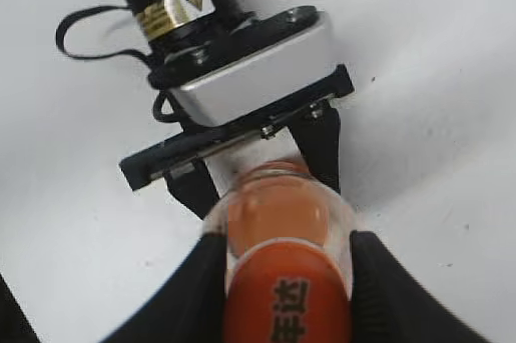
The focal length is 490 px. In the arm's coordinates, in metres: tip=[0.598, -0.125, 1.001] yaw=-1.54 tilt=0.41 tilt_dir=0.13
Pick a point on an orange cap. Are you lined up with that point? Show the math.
Orange cap: pixel (288, 327)
Spot straight below the gripper: (290, 273)
Gap right in the picture ≈ 0.000 m
Gap up in the picture ≈ -0.006 m
Picture right, in the arm's axes = (cos(yaw), sin(yaw)) = (cos(-1.54), sin(-1.54)) = (0.031, -1.000)
Picture up, in the arm's axes = (-sin(yaw), cos(yaw)) = (1.000, 0.031)
Move = gap right · picture right + gap up · picture up = 0.000 · (0.031, -1.000) + (-0.006) · (1.000, 0.031) = (-0.006, 0.000) m
New position = tip + move = (0.598, -0.125) + (-0.006, 0.000) = (0.592, -0.125) m
Distance to move = √((-0.006)² + 0.000²) = 0.006 m
Lined up (within 0.02 m)? 0.006 < 0.02, so yes
